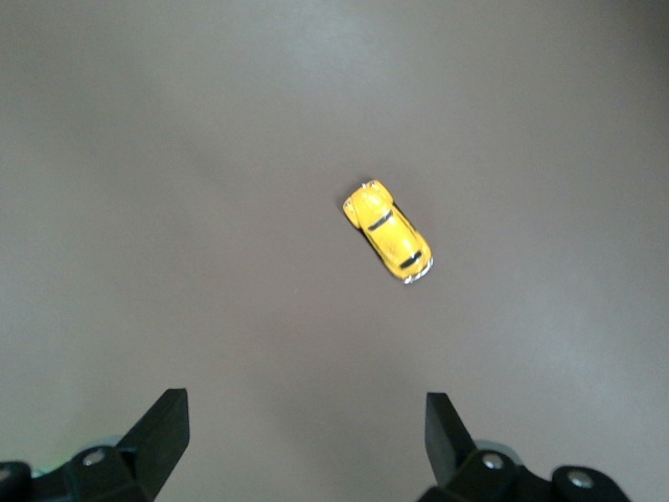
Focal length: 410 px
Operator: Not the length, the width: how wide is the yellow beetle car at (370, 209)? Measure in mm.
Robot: 43
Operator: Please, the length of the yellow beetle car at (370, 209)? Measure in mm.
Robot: 109
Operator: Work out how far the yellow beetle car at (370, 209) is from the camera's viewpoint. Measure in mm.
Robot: 389
